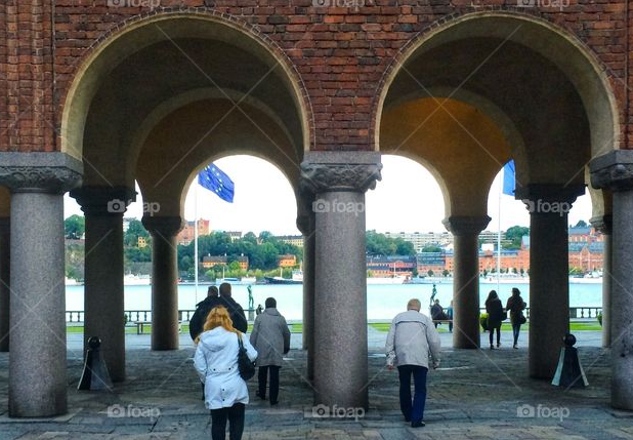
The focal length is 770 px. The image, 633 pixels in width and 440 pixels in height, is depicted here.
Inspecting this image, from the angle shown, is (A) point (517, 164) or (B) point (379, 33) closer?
(B) point (379, 33)

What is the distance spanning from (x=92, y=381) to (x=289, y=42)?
6909mm

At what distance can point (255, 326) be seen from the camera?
36.9 feet

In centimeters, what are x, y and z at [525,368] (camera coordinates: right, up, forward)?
(427, -303, 1563)

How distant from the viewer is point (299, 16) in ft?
32.5

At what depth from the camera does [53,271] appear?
32.5 ft

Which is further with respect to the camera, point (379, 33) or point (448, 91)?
point (448, 91)

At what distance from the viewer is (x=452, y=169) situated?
19.6m

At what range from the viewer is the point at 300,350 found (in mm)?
19990

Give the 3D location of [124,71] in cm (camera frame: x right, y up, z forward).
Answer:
(-332, 256, 1341)

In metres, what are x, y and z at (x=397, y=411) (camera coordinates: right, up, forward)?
(1.10, -2.58, 10.33)

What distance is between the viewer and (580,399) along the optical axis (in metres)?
11.5

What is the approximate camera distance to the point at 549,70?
43.3 feet

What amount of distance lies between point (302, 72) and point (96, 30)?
2652 millimetres

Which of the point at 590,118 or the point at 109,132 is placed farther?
the point at 109,132

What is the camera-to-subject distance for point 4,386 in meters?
13.3

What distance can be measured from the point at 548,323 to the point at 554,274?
915mm

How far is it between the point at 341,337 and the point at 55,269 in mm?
3792

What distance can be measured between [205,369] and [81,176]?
407 cm

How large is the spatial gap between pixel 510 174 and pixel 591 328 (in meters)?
8.21

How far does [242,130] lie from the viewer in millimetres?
18307
